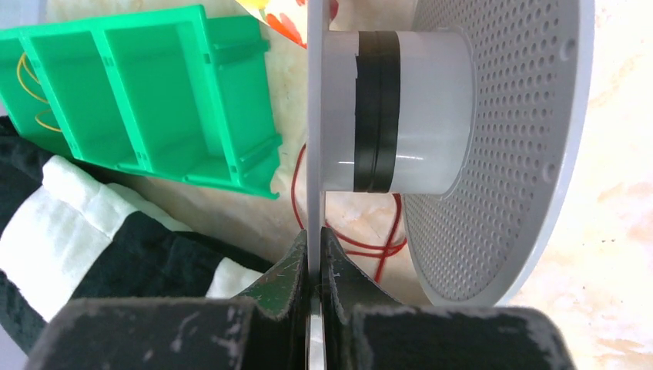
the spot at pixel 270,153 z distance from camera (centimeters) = 32.6
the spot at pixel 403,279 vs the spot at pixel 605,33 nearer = spot at pixel 605,33
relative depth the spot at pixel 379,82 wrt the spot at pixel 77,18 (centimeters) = -25.0
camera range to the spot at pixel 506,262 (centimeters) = 11.6
